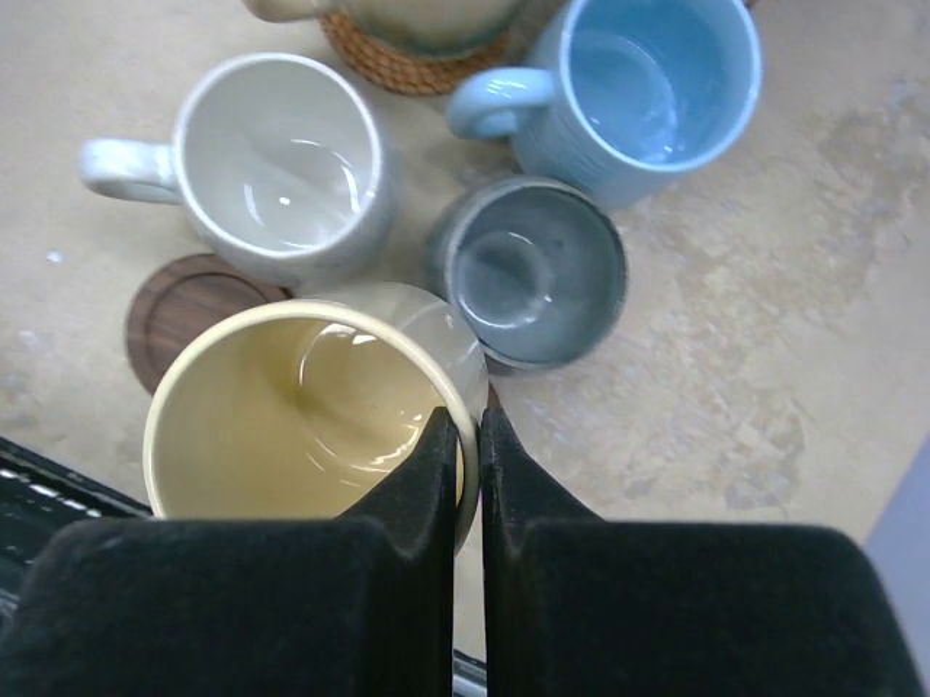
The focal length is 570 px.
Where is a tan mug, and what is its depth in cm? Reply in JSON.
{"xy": [298, 400], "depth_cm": 18.7}
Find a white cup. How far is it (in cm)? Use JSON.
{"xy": [272, 163], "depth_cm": 29.0}
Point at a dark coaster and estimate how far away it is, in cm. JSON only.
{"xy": [192, 294], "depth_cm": 29.9}
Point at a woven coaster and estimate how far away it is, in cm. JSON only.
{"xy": [401, 73], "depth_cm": 30.4}
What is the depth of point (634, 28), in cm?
29.0
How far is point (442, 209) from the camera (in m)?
0.322
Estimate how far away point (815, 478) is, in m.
0.383
